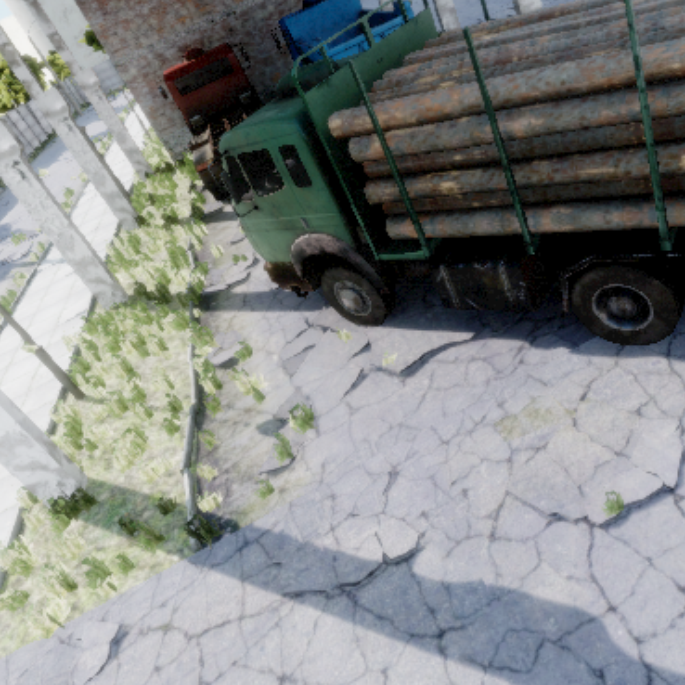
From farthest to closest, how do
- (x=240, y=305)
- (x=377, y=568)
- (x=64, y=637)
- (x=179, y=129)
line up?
1. (x=179, y=129)
2. (x=240, y=305)
3. (x=64, y=637)
4. (x=377, y=568)

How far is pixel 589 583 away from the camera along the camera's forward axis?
5.31 metres

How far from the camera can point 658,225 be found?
5639 millimetres

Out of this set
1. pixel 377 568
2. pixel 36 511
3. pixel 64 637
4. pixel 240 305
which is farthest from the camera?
pixel 240 305

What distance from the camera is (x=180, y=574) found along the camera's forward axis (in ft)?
25.2

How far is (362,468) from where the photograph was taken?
7.65m

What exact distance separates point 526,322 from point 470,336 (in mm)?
836

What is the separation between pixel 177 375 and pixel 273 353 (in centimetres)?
210

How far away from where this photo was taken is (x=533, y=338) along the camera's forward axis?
808 centimetres

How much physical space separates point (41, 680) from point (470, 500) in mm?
5168

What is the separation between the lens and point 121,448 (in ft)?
32.2

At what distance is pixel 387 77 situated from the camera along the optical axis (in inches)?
302

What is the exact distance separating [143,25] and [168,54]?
4.51 feet

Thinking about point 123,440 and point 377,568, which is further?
point 123,440

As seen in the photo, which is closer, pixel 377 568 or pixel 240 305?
pixel 377 568

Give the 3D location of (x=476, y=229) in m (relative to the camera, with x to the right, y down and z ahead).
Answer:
(1.64, -1.39, 6.97)

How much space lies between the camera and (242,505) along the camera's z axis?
811cm

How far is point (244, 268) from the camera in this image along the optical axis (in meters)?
14.3

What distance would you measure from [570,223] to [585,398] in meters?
2.12

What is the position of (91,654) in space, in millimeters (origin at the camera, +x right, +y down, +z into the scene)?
(-2755, 3459, 7293)

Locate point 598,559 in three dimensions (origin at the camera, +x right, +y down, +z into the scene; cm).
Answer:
(239, 199, 543)

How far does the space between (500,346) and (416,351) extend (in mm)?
1270

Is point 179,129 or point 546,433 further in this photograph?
point 179,129
